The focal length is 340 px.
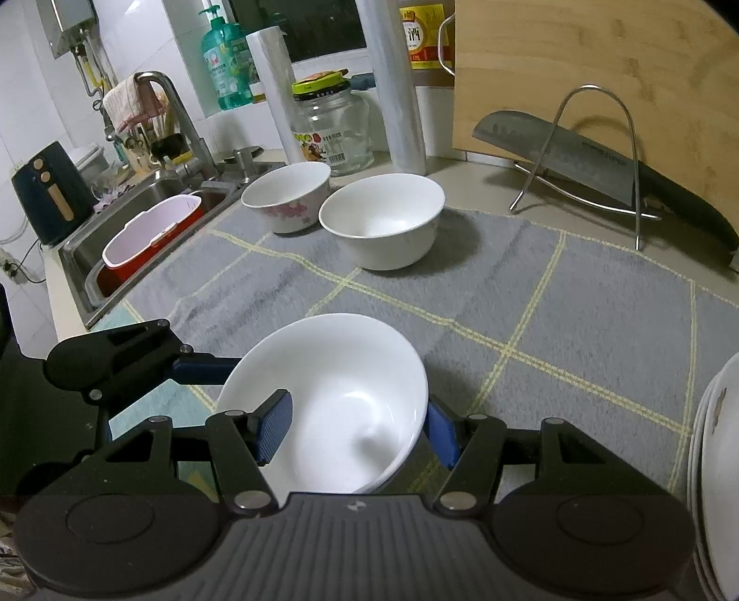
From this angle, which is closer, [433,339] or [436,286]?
[433,339]

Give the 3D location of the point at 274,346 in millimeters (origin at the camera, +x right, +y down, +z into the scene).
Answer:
(-50, 24, 178)

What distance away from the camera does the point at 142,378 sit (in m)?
0.151

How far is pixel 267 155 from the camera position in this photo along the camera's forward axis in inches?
25.43

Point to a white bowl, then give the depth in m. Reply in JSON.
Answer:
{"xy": [335, 394], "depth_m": 0.187}

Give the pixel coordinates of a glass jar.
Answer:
(332,128)

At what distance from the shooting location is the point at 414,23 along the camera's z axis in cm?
34.4

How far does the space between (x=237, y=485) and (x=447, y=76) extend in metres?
0.480

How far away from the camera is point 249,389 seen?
16.9 cm

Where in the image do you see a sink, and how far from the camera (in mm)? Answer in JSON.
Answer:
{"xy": [111, 225], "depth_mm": 790}

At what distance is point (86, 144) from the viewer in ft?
3.587

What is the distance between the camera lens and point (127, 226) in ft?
1.824

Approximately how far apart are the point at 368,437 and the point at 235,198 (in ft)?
1.516

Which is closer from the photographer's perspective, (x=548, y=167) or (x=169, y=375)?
(x=169, y=375)

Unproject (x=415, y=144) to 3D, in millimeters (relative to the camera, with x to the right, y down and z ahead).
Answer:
(59, -197, 405)

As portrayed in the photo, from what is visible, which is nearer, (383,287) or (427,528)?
(427,528)

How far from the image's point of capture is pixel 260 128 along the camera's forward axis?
2.136 ft

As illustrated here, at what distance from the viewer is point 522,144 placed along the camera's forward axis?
0.981 ft

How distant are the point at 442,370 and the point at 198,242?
367mm

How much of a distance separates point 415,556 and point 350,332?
14.2cm
